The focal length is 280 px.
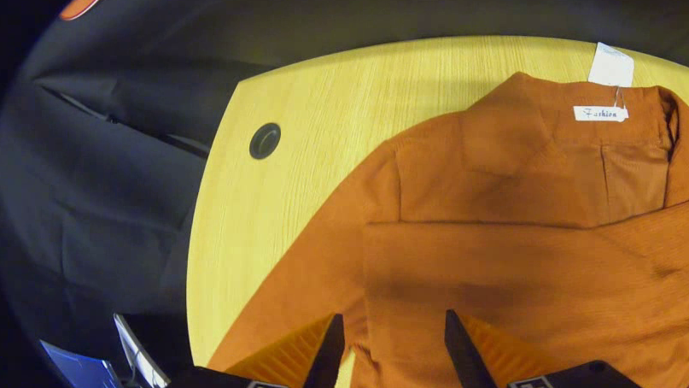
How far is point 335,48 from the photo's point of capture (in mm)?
324

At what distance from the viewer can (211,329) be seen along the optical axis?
321 millimetres

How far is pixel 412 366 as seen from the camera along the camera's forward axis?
177 mm

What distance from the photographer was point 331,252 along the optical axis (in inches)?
9.57

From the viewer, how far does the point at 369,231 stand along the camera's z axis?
0.743ft

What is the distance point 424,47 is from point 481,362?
339 millimetres

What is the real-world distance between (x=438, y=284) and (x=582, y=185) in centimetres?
14.5

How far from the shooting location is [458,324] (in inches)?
4.67

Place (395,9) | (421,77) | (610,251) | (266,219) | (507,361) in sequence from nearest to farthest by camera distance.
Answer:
(507,361) → (610,251) → (395,9) → (421,77) → (266,219)

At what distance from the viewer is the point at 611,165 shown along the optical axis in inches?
5.61

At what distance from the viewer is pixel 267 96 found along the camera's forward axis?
1.269 ft

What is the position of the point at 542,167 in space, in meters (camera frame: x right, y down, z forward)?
(0.150, -0.025, 0.170)

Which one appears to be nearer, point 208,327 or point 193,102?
point 208,327

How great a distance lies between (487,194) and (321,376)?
177 mm

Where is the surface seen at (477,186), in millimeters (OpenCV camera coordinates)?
(102, -7, 194)

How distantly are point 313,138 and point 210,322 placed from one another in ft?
1.06

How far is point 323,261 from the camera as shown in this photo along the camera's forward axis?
246mm

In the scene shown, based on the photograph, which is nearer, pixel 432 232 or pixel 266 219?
pixel 432 232

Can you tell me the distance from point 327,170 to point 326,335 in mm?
196

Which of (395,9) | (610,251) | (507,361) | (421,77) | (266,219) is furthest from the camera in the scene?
(266,219)

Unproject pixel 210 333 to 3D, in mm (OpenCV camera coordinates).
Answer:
(-209, 223, 320)

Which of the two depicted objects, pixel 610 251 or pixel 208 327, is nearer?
pixel 610 251

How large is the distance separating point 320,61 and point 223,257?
0.33 metres
